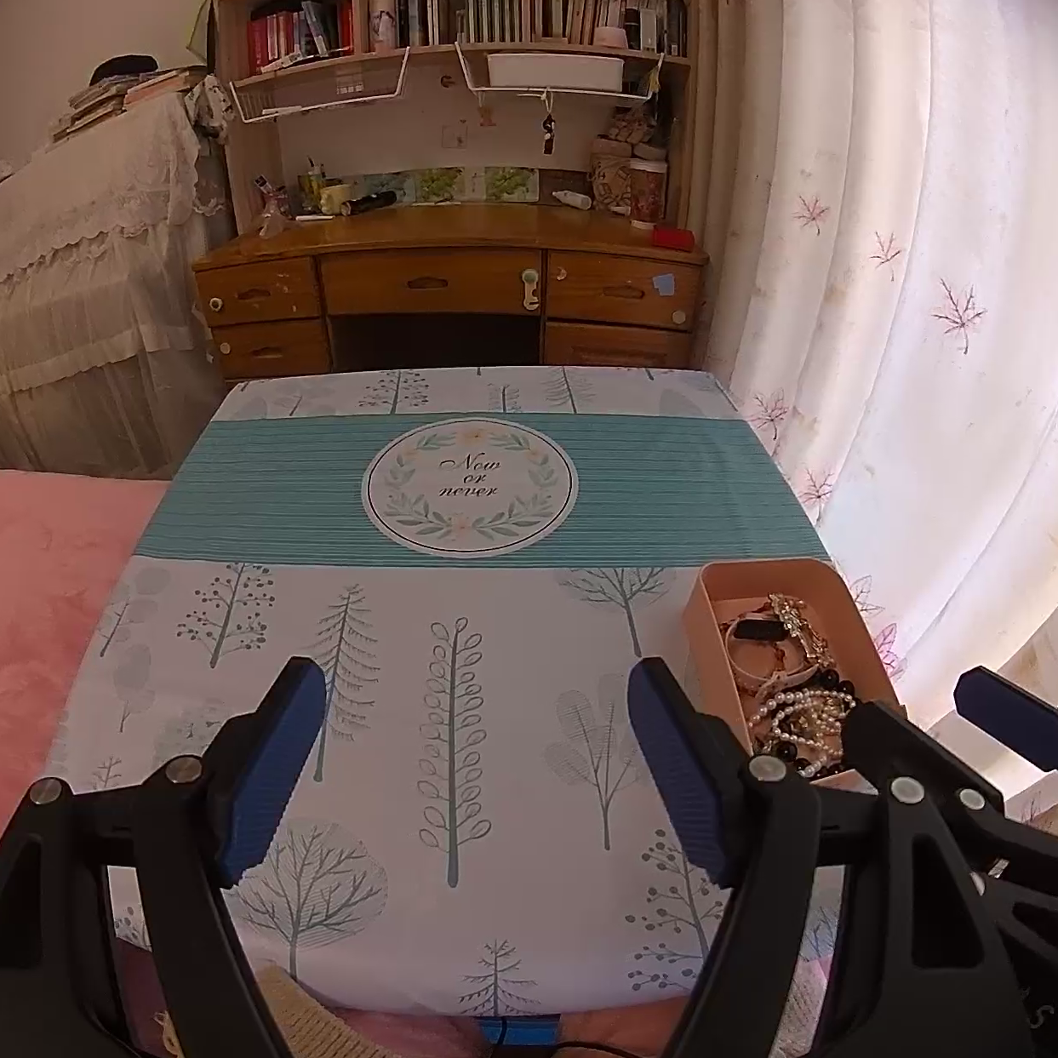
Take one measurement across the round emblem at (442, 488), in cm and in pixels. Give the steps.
True size ≈ 20.4 cm
Endpoints: (361, 488), (577, 488)
Size in pixels = 577 - 361 = 216 px
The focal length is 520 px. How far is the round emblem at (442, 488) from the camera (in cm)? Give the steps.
Distance from the camera = focal length * true size / size in pixels = 520 * 20.4 / 216 = 49.1 cm
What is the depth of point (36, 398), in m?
1.158
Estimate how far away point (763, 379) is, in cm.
75.4
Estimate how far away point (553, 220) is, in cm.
112.0
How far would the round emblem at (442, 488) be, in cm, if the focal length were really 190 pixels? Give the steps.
Distance from the camera = focal length * true size / size in pixels = 190 * 20.4 / 216 = 17.9 cm
